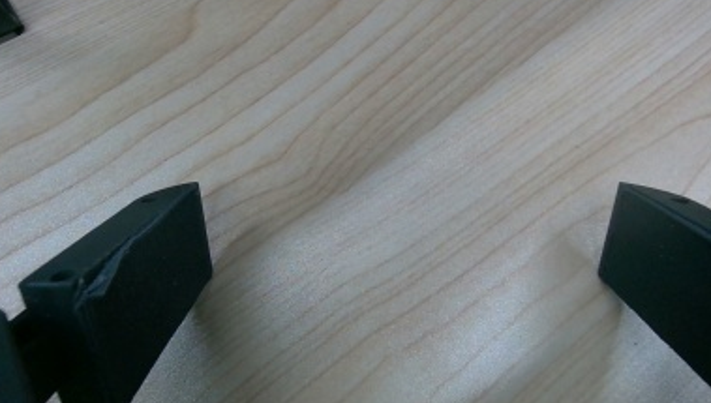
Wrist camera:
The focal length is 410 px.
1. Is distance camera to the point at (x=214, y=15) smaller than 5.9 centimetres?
No.
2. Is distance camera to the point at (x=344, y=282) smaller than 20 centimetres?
Yes.
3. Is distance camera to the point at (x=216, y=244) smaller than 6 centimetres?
No.
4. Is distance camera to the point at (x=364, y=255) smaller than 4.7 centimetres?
No.
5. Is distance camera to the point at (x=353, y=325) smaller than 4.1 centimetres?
No.
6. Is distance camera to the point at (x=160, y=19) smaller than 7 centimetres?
No.
